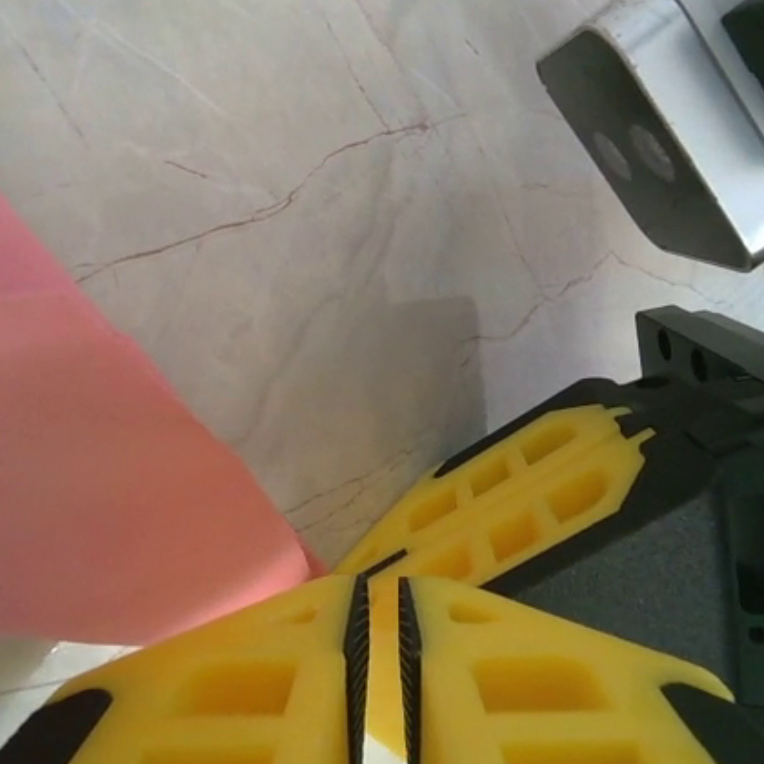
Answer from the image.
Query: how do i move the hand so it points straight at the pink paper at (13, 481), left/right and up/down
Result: left: 4.6 centimetres, up: 1.9 centimetres
